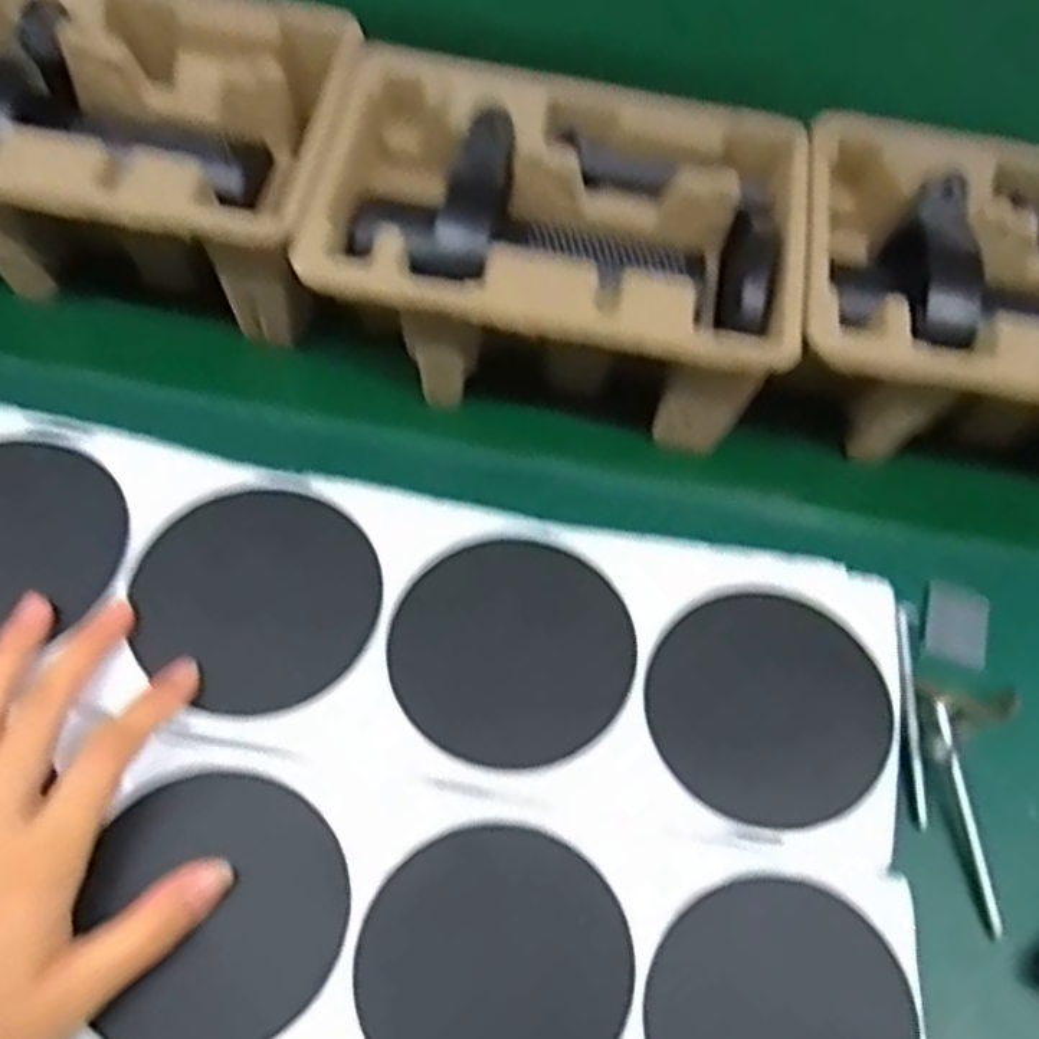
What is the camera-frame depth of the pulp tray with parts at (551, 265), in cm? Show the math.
Edge pixels: (299, 226), (803, 316)
Real size parallel to the image plane: about 26.1 cm
Size in pixels = sqrt((803 - 299)^2 + (316 - 226)^2) = 512 px
Focal length: about 970 px
Distance from the camera = focal length * real size / size in pixels = 970 * 26.1 / 512 = 49.4 cm
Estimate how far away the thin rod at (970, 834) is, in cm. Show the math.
Edge pixels: (936, 698), (998, 939)
Real size parallel to the image plane: about 11.1 cm
Size in pixels = sqrt((998 - 936)^2 + (939 - 698)^2) = 249 px
Distance from the camera = focal length * real size / size in pixels = 970 * 11.1 / 249 = 43.2 cm
